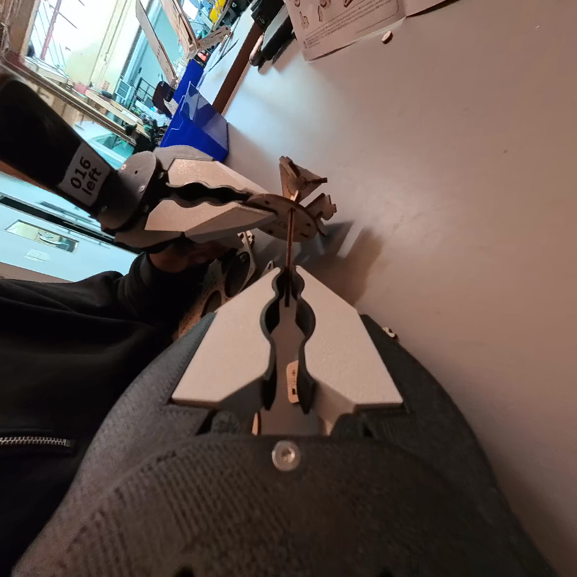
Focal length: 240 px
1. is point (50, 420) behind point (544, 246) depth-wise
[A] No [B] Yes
[B]
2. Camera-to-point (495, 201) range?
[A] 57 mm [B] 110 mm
[B]
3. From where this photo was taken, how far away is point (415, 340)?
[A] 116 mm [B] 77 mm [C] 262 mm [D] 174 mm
[A]
